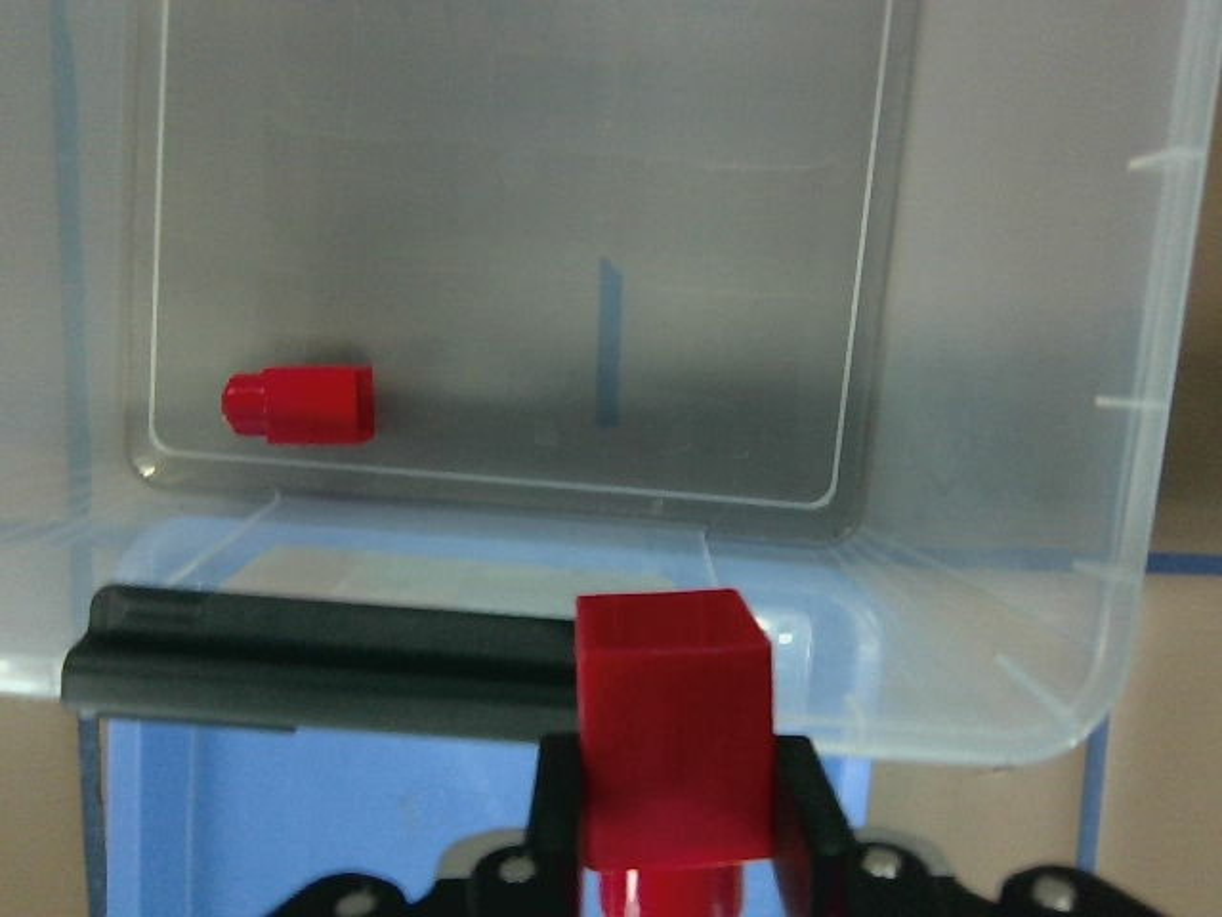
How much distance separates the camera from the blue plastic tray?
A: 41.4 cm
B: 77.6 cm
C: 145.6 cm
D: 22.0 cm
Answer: A
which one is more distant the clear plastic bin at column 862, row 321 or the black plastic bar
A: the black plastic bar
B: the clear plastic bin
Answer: B
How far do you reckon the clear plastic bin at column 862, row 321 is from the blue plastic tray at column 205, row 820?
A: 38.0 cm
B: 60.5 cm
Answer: A
